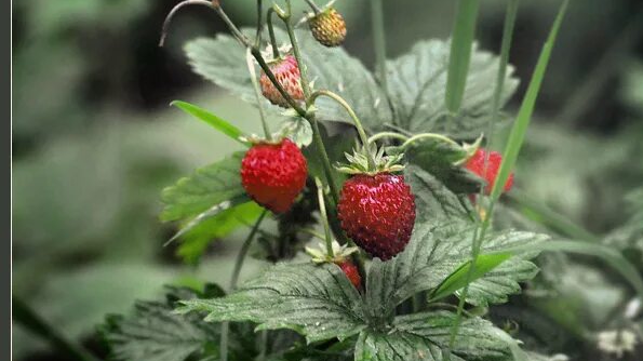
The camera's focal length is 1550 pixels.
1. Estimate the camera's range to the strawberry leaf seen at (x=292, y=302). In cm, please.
27.7 cm.
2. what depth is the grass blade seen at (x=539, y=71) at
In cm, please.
28.0 cm.
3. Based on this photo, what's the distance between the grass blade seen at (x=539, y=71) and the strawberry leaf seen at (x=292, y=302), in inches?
2.4 in.
